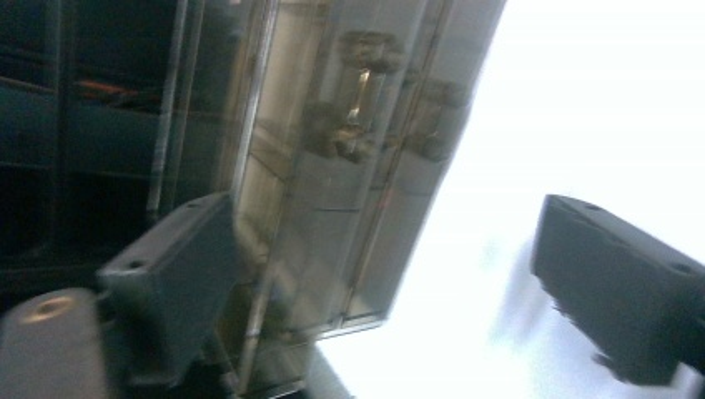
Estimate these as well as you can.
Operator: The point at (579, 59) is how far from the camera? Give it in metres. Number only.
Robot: 0.139
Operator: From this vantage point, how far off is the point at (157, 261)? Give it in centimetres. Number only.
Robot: 6.2
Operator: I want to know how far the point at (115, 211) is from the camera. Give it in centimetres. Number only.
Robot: 85.9
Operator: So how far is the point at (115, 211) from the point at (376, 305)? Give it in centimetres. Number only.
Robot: 87.8
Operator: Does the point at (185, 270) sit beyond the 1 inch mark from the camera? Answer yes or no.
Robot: yes
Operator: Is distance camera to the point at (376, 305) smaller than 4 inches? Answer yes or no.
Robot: no
